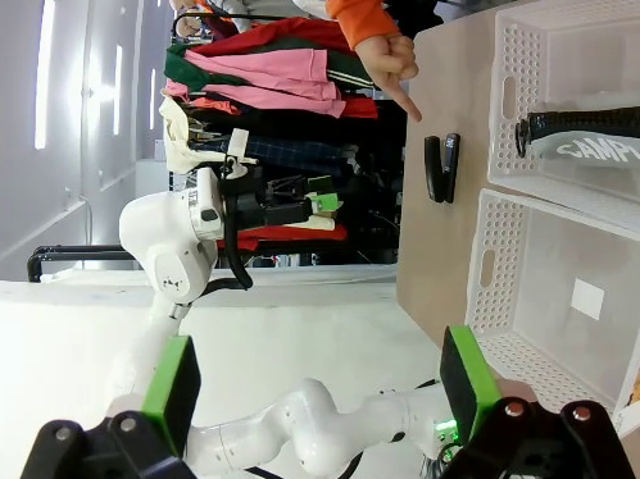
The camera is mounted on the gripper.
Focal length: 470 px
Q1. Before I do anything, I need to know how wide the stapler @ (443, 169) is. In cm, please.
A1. Around 5.5 centimeters.

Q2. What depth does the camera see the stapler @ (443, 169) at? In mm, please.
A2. Around 779 millimeters.

